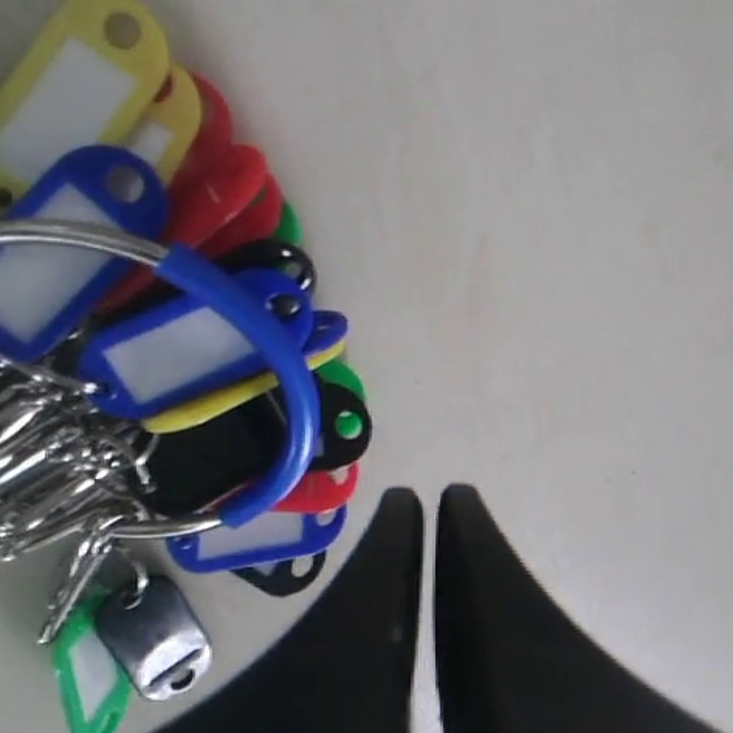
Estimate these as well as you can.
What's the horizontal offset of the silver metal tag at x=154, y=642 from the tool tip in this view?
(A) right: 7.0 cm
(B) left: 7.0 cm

B

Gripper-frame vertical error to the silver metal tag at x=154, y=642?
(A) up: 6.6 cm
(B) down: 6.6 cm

B

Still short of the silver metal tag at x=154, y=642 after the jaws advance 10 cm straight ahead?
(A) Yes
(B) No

B

